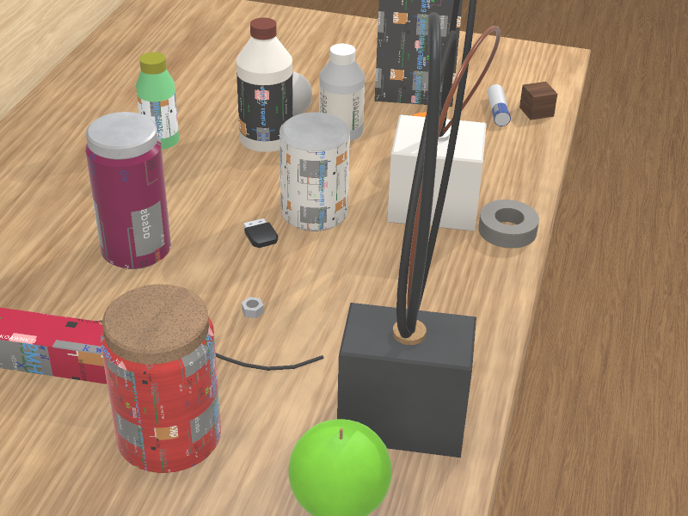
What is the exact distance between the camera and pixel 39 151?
1282 millimetres

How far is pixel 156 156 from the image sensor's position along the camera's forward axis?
1047 millimetres

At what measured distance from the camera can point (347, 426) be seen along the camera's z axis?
2.774ft

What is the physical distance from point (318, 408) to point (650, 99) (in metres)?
2.289

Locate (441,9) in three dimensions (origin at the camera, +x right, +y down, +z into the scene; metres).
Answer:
(0.118, -0.302, 1.304)

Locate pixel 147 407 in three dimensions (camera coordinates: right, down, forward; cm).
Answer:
(-15.4, 11.7, 84.5)

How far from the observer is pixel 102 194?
3.455ft

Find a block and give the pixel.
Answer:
[538, 101]

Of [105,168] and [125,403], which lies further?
[105,168]

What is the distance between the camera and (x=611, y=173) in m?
2.699

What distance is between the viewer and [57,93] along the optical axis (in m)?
1.392

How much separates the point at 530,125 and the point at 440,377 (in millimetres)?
578

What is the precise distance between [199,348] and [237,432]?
0.424ft

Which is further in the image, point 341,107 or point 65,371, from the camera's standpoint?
point 341,107

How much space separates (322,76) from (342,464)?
59.2 centimetres

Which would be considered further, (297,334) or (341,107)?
(341,107)

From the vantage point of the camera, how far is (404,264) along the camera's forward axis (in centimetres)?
84.8

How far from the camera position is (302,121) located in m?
1.137

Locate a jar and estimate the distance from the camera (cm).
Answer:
[162, 377], 82.6 cm
